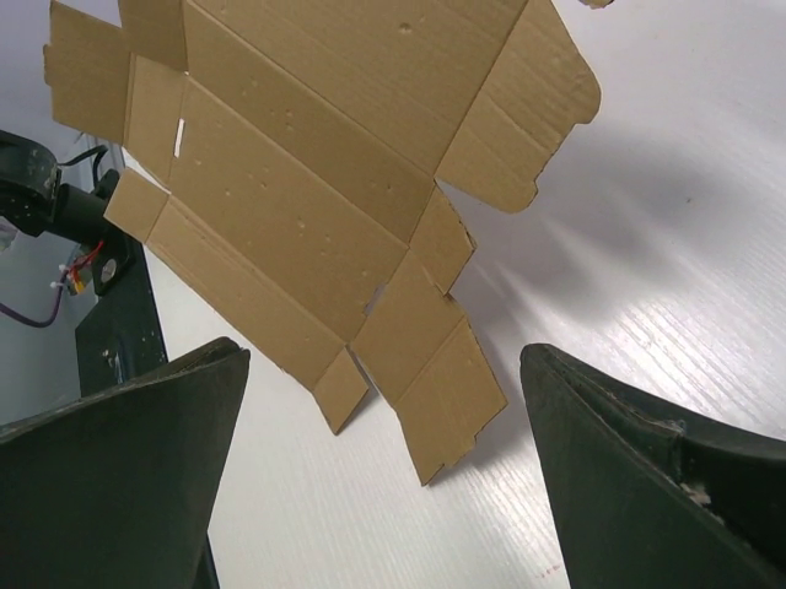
The lateral correction needed for the cardboard at column 296, row 128 is to the left.
Looking through the camera, the cardboard at column 296, row 128 is about 26.1 cm away.
